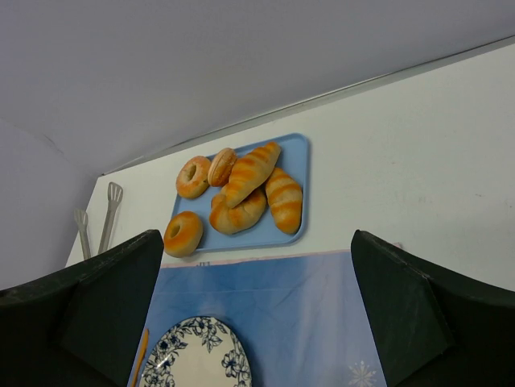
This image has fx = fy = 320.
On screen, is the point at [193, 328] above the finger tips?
no
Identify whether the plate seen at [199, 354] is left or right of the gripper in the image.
left
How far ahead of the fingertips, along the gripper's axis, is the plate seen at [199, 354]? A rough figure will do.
49 millimetres
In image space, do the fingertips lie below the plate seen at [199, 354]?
no
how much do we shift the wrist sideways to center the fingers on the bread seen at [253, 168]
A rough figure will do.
left: 5 millimetres
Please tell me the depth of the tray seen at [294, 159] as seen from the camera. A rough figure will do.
584 millimetres
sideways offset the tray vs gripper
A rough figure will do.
right: 70 millimetres
